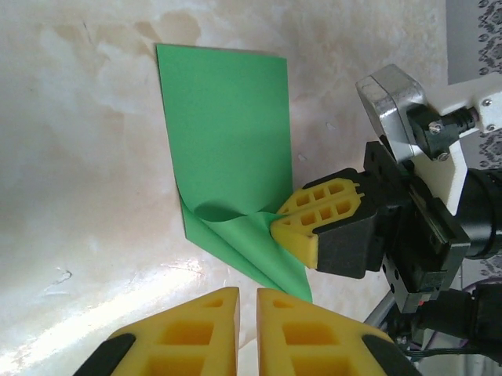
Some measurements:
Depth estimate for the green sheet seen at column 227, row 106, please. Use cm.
The green sheet seen at column 227, row 106 sits about 19.0cm away.

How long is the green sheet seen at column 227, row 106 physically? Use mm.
I'd say 141mm.

